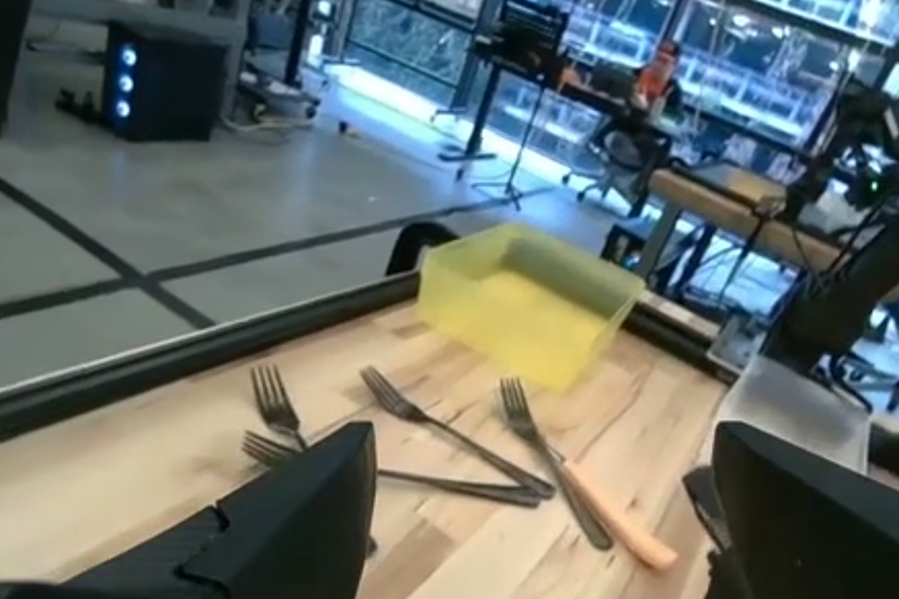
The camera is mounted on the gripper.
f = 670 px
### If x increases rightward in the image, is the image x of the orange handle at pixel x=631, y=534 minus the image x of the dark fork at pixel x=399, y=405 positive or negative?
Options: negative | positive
positive

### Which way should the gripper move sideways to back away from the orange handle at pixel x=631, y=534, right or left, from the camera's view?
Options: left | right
left

